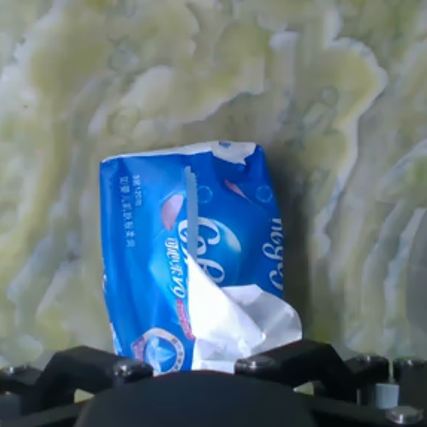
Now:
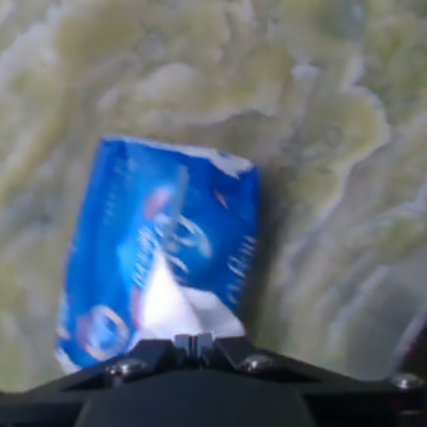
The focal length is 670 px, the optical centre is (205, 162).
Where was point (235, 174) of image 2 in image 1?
[241, 160]
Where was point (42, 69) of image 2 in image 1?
[25, 110]
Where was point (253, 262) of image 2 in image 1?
[286, 242]
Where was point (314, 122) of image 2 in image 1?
[307, 87]
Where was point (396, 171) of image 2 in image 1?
[403, 112]
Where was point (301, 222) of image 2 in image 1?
[322, 189]
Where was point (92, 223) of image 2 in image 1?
[116, 247]
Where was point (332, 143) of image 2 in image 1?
[331, 102]
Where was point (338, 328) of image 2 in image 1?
[389, 283]
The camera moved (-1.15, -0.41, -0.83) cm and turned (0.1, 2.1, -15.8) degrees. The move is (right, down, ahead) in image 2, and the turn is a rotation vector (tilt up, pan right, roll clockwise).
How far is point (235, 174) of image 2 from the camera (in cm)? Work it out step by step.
Same point in image 1: (241, 160)
Lens distortion: small
With the camera's turn undone = (241, 160) rotated by (-0.1, -2.1, 15.8) degrees = (216, 168)
Parallax in x = 216 - 235 = -19 px
Pixels from centre = 216 - 205 = 11 px
Depth = (focal length × move right - pixels from centre × move ahead) / parallax = (670 × (-1.15) - 11 × (-0.83)) / (-19) = (-770.5 - (-9.13)) / (-19) = -761.37 / (-19) = 40.1 cm
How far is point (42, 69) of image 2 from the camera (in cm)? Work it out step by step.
Same point in image 1: (25, 110)
Lens distortion: small
With the camera's turn undone = (25, 110) rotated by (-0.1, -2.1, 15.8) degrees = (20, 60)
Parallax in x = 20 - 42 = -22 px
Pixels from centre = 20 - 205 = -185 px
Depth = (focal length × move right - pixels from centre × move ahead) / parallax = (670 × (-1.15) - (-185) × (-0.83)) / (-22) = (-770.5 - 153.55) / (-22) = -924.05 / (-22) = 42.0 cm
